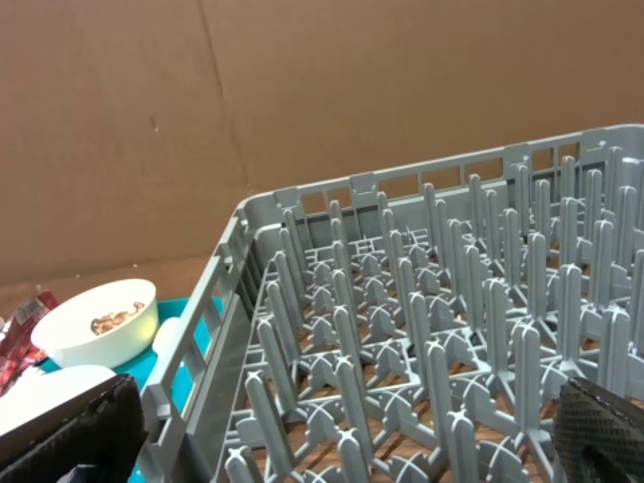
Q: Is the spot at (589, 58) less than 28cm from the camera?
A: No.
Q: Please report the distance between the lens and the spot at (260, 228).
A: 54.7cm.
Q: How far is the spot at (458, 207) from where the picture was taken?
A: 52.2cm.
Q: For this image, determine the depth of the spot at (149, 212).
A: 65.3cm.
